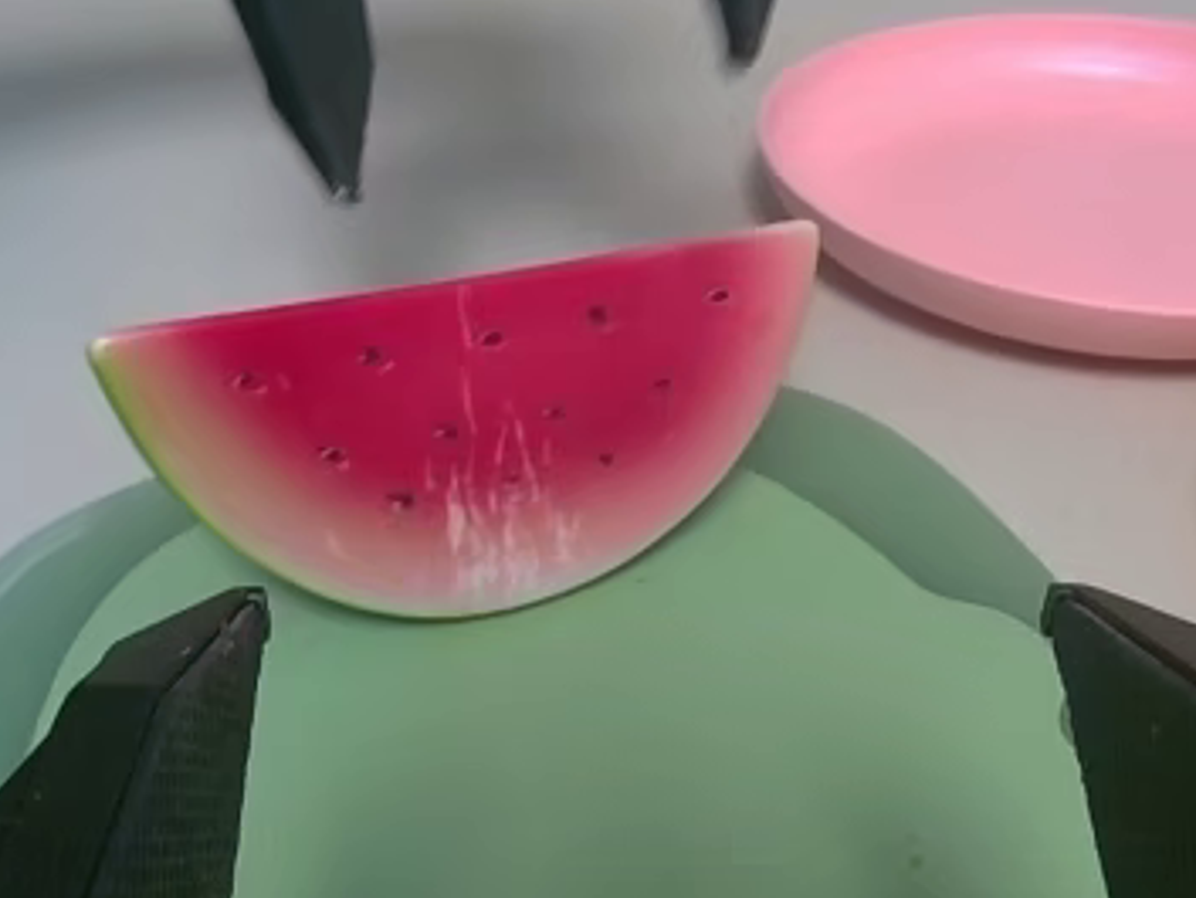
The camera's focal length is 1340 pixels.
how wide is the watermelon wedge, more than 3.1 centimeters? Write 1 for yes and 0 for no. 1
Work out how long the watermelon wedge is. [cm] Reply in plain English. Approximately 11.9 centimeters.
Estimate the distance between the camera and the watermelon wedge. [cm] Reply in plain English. That's 25.8 centimeters.
